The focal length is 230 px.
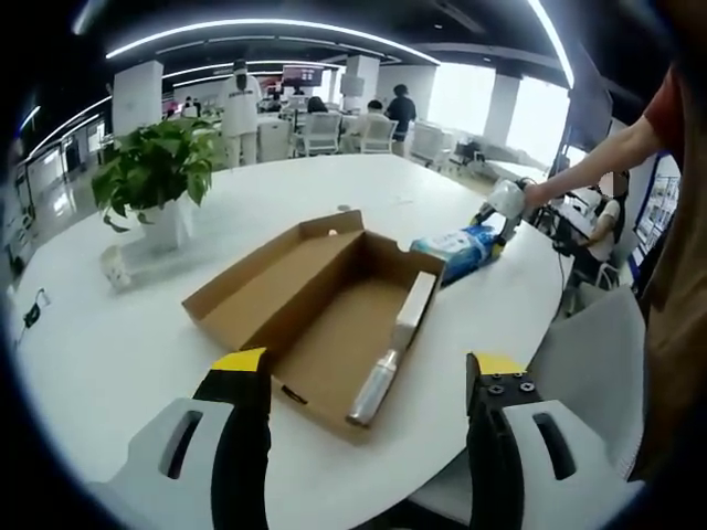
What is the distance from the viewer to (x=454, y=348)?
1.108 feet

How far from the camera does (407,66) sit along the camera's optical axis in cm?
489.2

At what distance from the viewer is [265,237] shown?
0.510 meters

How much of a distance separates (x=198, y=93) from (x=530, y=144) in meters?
8.037

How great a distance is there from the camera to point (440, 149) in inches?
133.53

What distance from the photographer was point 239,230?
521 millimetres

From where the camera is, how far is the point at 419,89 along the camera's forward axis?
196.14 inches

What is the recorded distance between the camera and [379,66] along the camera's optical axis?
213.76 inches

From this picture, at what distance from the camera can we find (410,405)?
0.847 ft

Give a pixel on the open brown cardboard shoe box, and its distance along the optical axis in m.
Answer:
(320, 315), 0.358 m

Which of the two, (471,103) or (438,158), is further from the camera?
(471,103)

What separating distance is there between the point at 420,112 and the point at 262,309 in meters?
6.488

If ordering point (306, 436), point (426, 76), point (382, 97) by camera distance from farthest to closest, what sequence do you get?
point (382, 97) → point (426, 76) → point (306, 436)

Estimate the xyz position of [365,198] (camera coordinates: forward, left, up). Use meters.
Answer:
(0.750, -0.003, 0.189)

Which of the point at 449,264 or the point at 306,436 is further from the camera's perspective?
the point at 449,264

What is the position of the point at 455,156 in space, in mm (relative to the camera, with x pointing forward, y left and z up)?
(4275, -1894, 2063)

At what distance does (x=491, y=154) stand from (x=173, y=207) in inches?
208.01

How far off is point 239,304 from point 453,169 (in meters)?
4.809
